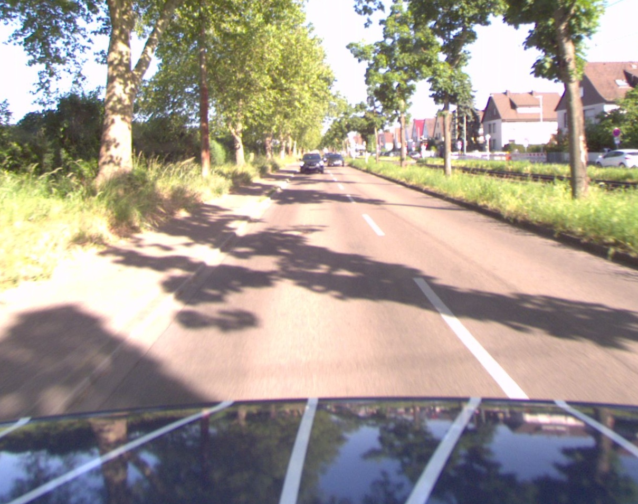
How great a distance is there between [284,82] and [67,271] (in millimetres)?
23128

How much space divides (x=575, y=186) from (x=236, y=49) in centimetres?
2128

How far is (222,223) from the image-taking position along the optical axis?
11341 mm

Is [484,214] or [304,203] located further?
[304,203]

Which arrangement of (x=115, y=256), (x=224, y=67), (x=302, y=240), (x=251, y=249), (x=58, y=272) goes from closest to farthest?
(x=58, y=272) < (x=115, y=256) < (x=251, y=249) < (x=302, y=240) < (x=224, y=67)

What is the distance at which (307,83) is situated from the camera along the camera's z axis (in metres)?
28.9

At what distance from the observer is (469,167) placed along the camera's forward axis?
40.4 meters

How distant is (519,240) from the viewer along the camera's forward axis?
29.3ft

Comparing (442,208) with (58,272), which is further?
(442,208)

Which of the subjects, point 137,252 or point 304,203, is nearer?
point 137,252

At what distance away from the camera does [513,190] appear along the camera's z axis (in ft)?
43.4

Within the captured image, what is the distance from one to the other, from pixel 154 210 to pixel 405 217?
610 cm

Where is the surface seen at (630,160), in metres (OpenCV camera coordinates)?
(20.42, -6.04, 31.21)

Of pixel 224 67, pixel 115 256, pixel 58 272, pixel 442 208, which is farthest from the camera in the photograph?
pixel 224 67

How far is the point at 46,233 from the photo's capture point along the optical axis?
316 inches

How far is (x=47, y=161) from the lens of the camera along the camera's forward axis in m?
17.2

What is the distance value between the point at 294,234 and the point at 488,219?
4.52 meters

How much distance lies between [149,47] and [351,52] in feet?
59.6

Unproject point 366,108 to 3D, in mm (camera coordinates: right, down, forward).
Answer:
(4098, -12355, 40080)

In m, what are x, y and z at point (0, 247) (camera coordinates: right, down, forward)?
(-4.40, -0.09, 6.68)

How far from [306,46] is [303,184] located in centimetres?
780

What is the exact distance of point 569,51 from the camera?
9265 millimetres

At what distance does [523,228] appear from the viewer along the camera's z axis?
935 cm
